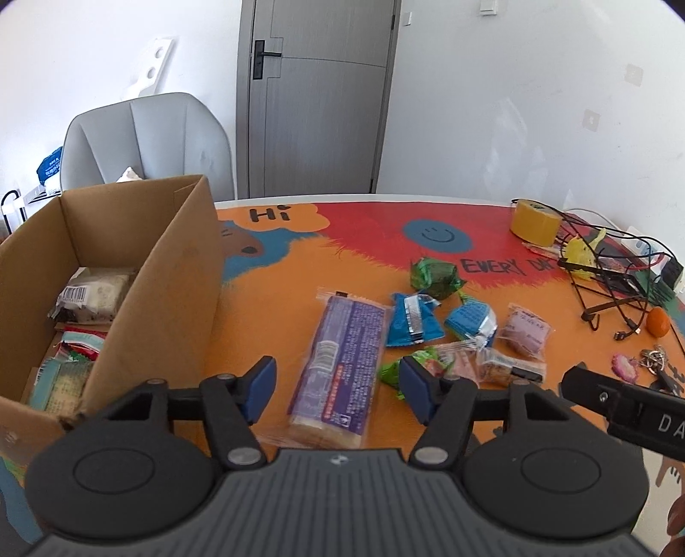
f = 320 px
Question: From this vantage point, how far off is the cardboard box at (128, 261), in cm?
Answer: 24 cm

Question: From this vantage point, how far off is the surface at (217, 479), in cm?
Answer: 5 cm

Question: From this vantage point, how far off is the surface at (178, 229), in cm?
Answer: 15 cm

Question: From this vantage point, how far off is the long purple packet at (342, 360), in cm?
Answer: 19 cm

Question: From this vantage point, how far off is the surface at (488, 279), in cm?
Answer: 33 cm

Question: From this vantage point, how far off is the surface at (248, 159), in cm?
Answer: 166 cm

